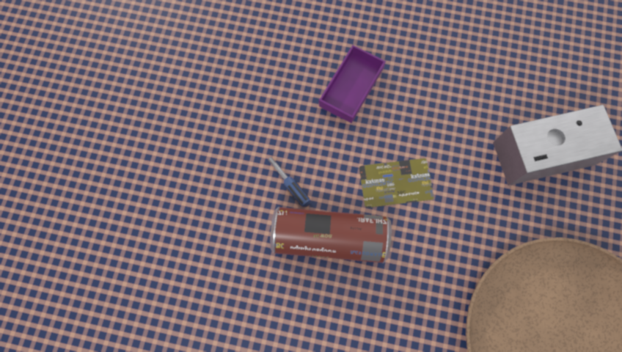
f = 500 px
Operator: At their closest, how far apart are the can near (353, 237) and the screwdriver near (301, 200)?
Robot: 1 centimetre
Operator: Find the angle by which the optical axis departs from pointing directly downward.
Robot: 15°
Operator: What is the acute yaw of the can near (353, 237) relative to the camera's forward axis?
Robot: 84°
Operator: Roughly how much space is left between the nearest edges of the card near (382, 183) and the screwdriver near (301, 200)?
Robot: 7 centimetres
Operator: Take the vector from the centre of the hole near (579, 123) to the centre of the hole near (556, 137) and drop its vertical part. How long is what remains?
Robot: 3 centimetres
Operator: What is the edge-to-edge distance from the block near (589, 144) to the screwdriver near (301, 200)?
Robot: 24 centimetres
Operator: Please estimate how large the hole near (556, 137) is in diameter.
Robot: 2 centimetres
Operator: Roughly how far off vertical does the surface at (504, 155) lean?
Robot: 0°
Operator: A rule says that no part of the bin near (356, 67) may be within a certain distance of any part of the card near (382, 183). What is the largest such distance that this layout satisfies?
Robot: 6 centimetres
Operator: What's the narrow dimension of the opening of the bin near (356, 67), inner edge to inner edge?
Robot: 4 centimetres
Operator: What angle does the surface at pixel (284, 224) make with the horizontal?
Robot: 6°
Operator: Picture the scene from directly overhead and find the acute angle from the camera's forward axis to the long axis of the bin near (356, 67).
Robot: 30°
